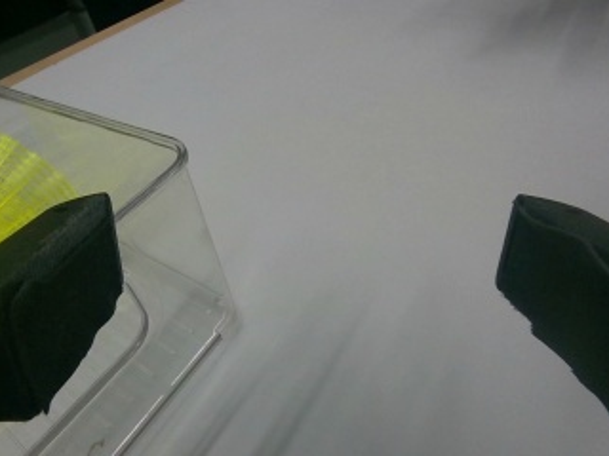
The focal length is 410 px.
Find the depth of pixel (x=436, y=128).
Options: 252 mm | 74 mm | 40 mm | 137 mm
252 mm
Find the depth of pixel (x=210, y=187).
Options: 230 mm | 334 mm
230 mm
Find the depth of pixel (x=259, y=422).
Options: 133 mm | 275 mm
133 mm
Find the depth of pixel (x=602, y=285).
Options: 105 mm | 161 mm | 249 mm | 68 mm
68 mm
